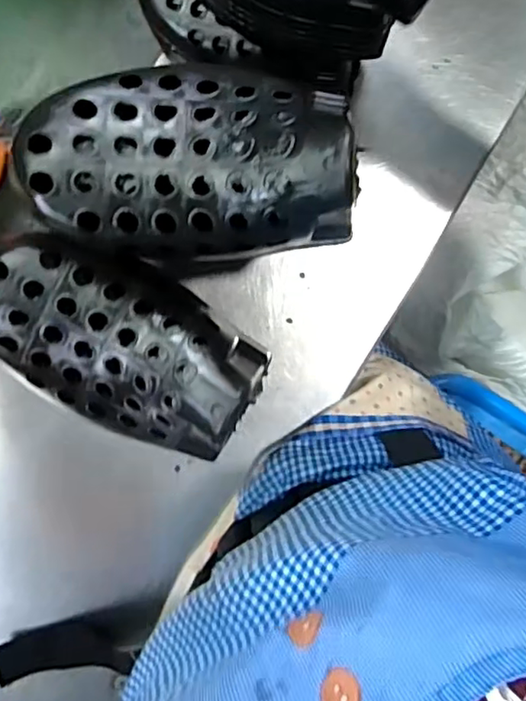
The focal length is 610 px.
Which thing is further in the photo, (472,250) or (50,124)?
(472,250)

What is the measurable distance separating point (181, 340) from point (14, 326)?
78 mm

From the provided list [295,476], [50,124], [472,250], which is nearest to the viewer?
[50,124]

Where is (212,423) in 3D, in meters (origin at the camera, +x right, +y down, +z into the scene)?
(-0.022, 0.032, 0.271)

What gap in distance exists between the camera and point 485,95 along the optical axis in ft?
1.444

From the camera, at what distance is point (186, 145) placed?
24.8cm

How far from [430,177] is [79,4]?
0.291m

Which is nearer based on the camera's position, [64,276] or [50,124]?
[50,124]

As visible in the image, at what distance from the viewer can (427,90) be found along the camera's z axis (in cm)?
44.0

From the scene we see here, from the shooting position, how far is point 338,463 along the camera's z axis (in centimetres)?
41.3

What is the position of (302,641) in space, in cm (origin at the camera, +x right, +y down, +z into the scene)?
(1.5, 11.0, 23.5)

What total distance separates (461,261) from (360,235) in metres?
0.213

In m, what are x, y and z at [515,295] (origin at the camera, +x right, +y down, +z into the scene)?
(0.296, -0.065, 0.700)

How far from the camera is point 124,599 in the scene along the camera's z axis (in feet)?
1.471

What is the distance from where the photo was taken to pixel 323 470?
16.17 inches

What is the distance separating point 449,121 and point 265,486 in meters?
0.296

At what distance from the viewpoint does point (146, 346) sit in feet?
0.923

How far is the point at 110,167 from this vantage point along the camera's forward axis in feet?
0.818

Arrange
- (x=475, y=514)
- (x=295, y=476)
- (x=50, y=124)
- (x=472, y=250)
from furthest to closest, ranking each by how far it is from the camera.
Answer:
(x=472, y=250), (x=295, y=476), (x=475, y=514), (x=50, y=124)

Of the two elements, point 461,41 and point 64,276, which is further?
point 461,41

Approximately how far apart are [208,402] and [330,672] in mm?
115

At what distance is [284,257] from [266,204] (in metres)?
0.192

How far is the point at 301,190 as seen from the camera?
9.29 inches
